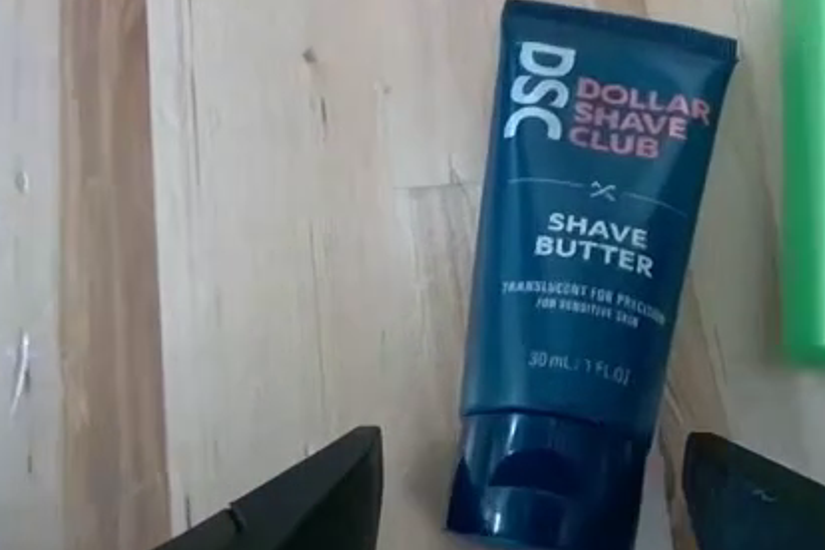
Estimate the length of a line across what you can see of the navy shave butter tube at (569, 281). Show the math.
Physical size: about 3.3 cm
Endpoints: (474, 266), (679, 300)
Apparent size = sqrt((679 - 474)^2 + (300 - 266)^2) = 208 px
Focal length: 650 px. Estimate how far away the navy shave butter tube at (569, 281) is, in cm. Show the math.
Distance from the camera = focal length * physical size / apparent size = 650 * 3.3 / 208 = 10.3 cm
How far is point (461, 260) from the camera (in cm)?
12.1
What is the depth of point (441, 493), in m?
0.12
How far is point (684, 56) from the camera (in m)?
0.12
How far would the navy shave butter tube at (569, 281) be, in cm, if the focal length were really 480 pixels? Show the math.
Distance from the camera = focal length * physical size / apparent size = 480 * 3.3 / 208 = 7.6 cm
